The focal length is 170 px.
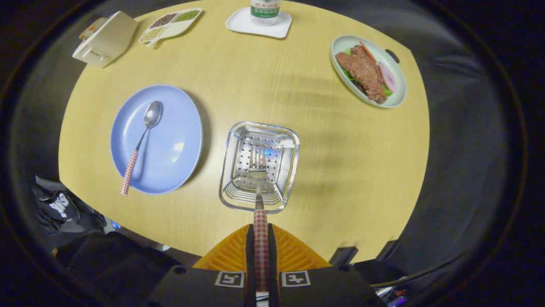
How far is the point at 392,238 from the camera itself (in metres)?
0.327

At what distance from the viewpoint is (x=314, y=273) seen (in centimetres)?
6.0

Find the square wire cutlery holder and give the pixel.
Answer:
(259, 166)

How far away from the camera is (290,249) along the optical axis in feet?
0.307

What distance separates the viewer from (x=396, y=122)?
31.9 cm

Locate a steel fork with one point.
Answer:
(259, 195)

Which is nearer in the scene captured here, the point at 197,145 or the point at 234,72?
the point at 197,145

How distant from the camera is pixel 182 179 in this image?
242mm

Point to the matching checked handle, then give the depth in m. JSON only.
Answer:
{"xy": [130, 171], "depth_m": 0.211}

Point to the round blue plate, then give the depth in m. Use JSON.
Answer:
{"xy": [177, 144], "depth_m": 0.262}

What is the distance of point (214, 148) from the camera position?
0.275 meters

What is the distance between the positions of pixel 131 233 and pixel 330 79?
63.6cm

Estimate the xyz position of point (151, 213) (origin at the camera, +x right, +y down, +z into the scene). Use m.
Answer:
(-0.245, 0.138, 0.255)

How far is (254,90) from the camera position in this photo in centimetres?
28.4

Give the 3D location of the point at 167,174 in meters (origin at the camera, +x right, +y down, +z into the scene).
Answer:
(-0.188, 0.041, 0.256)

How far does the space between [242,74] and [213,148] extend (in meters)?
0.169

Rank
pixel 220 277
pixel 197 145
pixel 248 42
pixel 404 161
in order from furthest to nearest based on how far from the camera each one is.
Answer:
pixel 404 161 → pixel 248 42 → pixel 197 145 → pixel 220 277

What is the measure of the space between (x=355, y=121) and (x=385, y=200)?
22.4 centimetres

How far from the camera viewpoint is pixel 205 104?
0.892 feet

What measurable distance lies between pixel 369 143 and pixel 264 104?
231 mm

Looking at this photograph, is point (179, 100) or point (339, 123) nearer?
point (179, 100)
